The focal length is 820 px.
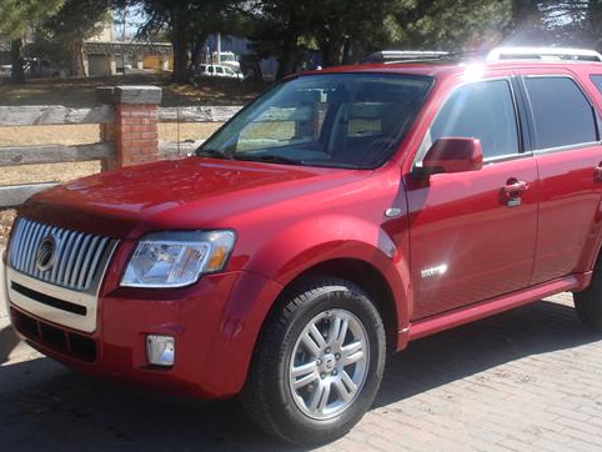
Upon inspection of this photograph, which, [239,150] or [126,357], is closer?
[126,357]

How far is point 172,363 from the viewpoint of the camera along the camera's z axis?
369 centimetres

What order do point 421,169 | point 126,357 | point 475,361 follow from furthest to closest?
point 475,361 > point 421,169 > point 126,357

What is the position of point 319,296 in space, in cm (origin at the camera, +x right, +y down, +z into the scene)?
(9, 34, 397)

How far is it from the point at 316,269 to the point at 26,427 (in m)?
1.88

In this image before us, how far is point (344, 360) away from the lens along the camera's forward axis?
13.7 feet

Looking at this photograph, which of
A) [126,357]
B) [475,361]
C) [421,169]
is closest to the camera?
[126,357]

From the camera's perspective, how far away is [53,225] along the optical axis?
166 inches

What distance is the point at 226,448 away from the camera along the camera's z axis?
4210 millimetres

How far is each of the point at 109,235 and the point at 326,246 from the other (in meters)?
1.03

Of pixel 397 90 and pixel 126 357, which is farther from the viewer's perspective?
pixel 397 90

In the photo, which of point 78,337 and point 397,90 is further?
point 397,90

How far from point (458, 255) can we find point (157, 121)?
5046 millimetres

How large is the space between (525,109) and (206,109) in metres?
4.86

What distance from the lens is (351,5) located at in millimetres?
25659

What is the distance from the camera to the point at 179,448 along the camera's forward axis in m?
4.23

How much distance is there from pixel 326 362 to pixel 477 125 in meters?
1.81

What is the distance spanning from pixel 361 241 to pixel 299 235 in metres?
0.38

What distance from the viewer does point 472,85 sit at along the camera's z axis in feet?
16.4

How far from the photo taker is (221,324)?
368 cm

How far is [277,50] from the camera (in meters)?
34.0

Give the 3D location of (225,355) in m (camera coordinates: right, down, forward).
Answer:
(-0.34, 0.58, 3.71)

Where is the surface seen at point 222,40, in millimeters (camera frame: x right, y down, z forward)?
(-2727, -6488, 28875)
